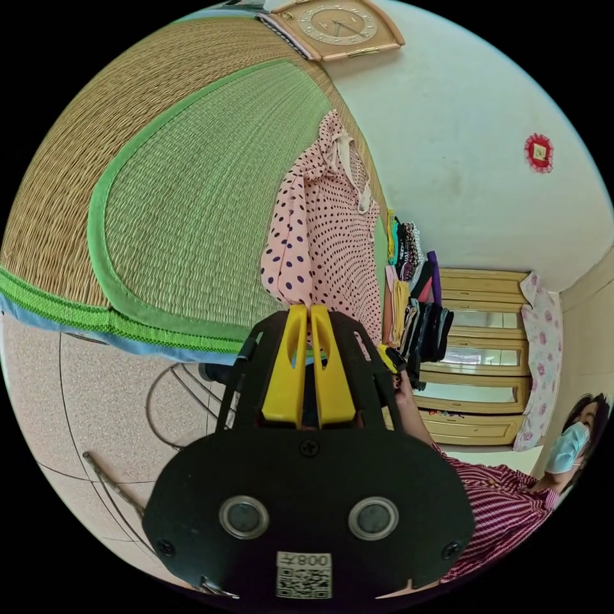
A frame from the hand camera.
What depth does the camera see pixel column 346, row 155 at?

49.3 cm from the camera.

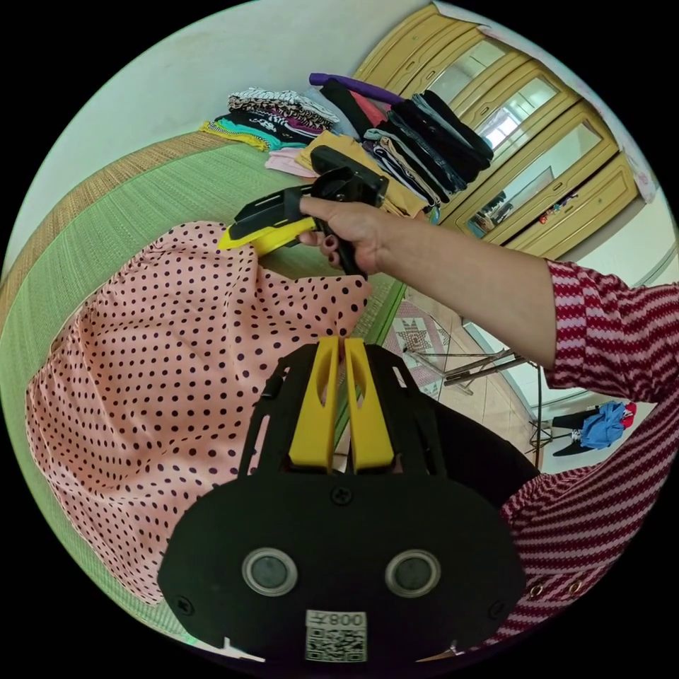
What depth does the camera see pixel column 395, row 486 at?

4.8 cm from the camera.

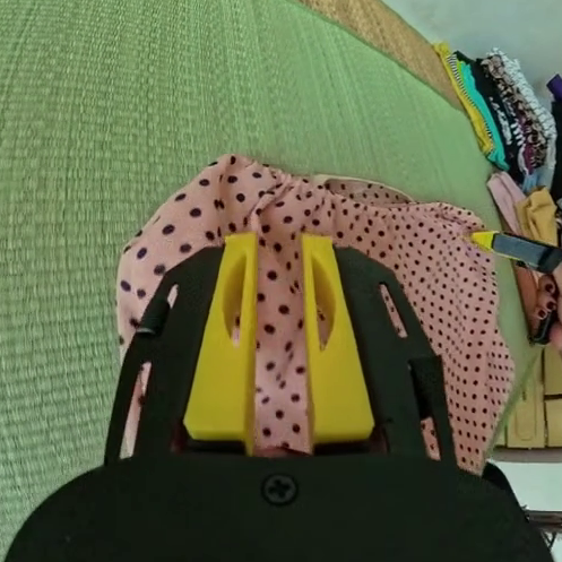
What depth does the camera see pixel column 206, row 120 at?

28.6 cm from the camera.

